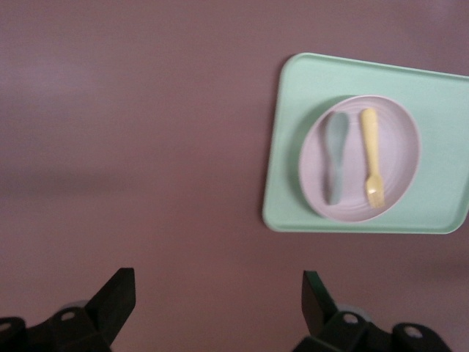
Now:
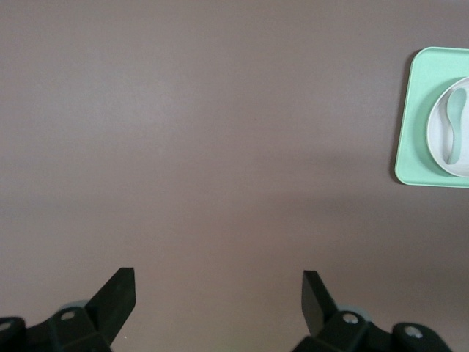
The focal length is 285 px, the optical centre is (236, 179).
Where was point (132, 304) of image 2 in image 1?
on the gripper
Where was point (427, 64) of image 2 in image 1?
[303, 75]
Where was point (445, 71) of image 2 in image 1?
[326, 86]
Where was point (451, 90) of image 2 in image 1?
[332, 113]
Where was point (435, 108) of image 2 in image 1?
[312, 135]
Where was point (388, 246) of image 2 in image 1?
[257, 301]
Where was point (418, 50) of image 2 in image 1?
[292, 56]
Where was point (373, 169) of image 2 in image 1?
[235, 211]
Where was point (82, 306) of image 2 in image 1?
on the gripper
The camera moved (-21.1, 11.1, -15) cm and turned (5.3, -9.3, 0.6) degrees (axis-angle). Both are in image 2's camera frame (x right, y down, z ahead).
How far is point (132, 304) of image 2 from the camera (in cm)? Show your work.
Match in image 1: it moves with the camera, so can't triangulate
Estimated depth ≈ 15.0 cm
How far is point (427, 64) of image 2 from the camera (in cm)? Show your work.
Match in image 1: (303, 75)
Lens distortion: small
Without the rotation = (303, 75) rotated by (-5.3, 9.3, -0.6) degrees = (350, 98)
Shift in x = 350 - 427 = -77 px
Pixels from centre = 350 - 236 = 114 px
Depth = (focal length × move right - pixels from centre × move ahead) / shift = (285 × (-21.1) - 114 × (-15)) / (-77) = (-6013.5 - (-1710)) / (-77) = -4303.5 / (-77) = 55.9 cm
